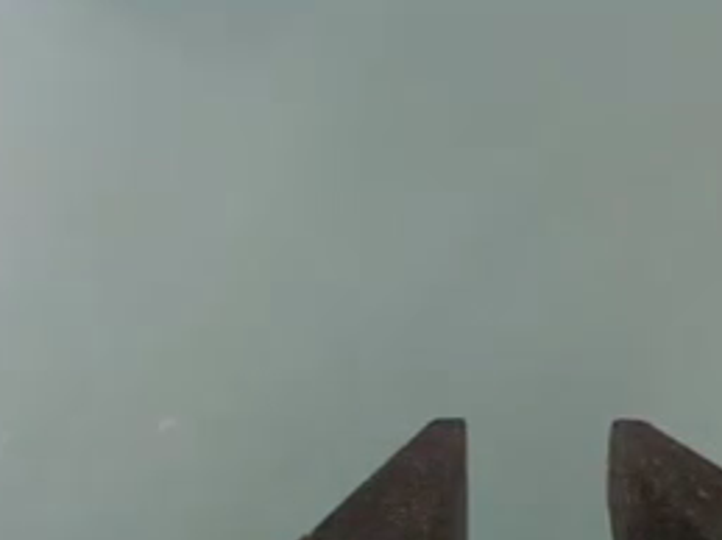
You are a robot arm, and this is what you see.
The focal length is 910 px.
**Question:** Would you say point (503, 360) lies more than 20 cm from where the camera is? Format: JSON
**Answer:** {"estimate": false}

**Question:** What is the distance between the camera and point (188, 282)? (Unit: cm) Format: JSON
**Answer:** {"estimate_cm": 18.1}

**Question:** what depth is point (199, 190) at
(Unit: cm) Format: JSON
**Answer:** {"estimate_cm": 18.5}

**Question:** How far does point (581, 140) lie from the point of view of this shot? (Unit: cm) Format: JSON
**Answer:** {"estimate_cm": 17.1}

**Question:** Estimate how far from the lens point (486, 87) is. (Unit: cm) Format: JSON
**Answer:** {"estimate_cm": 17.8}

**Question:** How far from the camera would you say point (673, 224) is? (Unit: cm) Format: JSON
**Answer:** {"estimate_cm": 16.3}

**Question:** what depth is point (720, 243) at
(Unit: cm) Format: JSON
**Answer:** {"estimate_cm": 16.0}

